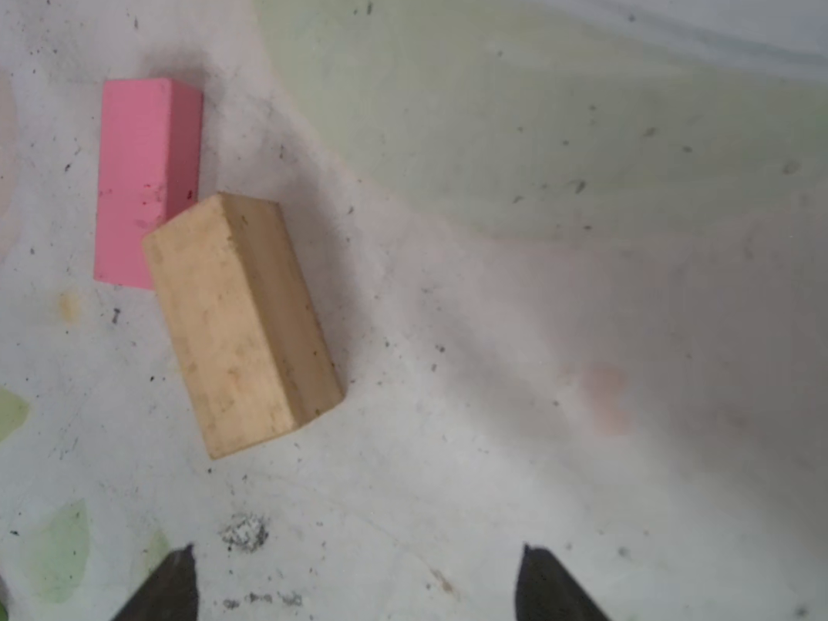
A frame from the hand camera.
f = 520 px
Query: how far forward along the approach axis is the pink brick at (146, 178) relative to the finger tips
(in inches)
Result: About 3.7 in
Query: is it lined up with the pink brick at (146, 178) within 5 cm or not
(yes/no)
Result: No
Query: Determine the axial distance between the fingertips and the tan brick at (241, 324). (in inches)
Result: About 2.0 in
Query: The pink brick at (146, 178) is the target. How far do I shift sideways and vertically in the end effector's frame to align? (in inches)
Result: 2.5 in to the left, 1.7 in up
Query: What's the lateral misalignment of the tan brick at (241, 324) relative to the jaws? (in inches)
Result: 1.1 in to the left
